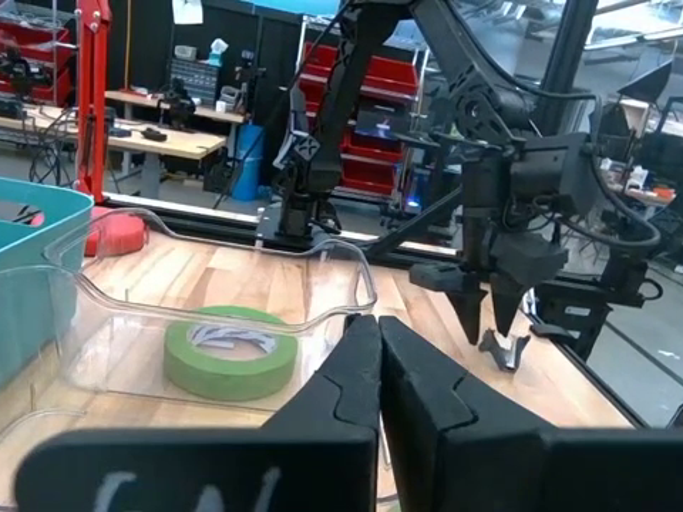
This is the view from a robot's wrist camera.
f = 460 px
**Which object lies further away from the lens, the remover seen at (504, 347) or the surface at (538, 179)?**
Looks like the remover seen at (504, 347).

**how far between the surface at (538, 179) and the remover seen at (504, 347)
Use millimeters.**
roughly 198 millimeters

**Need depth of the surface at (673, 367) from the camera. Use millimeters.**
Estimated at 2571 millimeters.

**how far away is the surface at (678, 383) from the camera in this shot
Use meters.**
It's 2.450 meters away.

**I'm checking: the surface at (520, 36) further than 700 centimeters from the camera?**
No

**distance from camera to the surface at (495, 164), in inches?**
Close to 18.4 inches.

